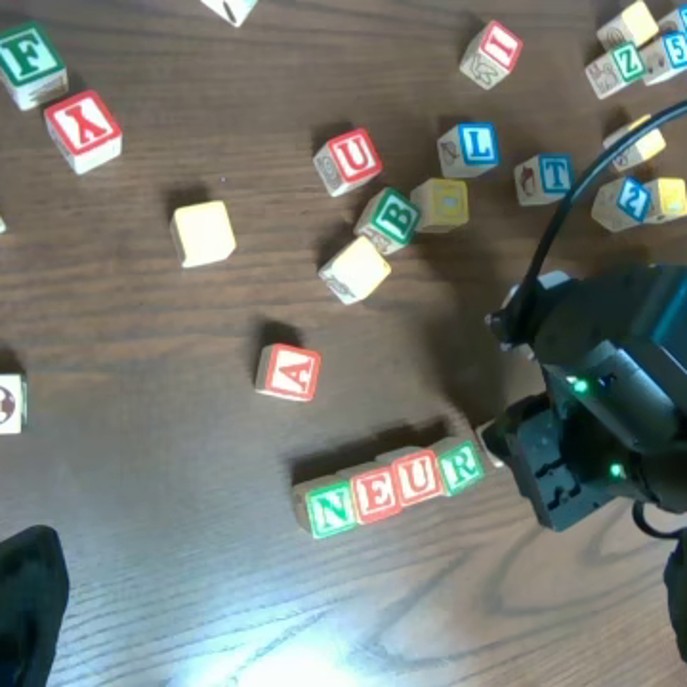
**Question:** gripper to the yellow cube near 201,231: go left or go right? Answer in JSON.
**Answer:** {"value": "left"}

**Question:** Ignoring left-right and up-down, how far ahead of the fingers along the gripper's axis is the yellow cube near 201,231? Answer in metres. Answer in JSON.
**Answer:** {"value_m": 0.281}

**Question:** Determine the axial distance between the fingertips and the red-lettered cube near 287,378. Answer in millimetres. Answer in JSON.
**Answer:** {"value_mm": 255}

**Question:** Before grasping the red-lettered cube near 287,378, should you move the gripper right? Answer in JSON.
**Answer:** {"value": false}

